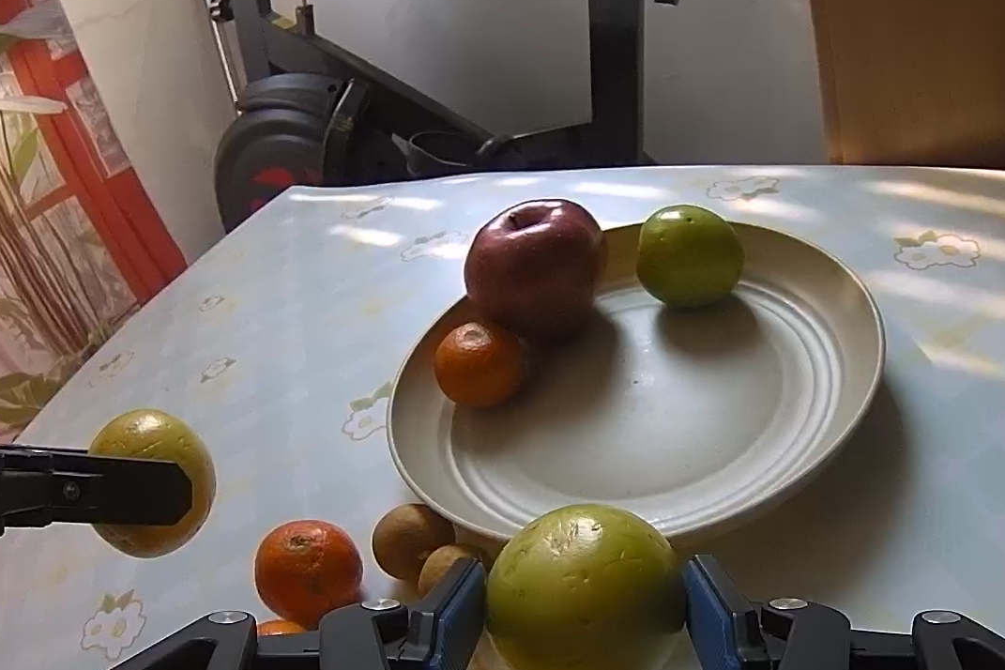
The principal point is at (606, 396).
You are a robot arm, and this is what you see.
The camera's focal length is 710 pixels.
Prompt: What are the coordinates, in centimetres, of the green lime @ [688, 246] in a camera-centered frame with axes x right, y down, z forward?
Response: (4.4, -6.9, 29.3)

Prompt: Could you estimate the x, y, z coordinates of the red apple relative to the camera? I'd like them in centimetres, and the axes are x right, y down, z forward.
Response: (-2.1, -6.2, 28.6)

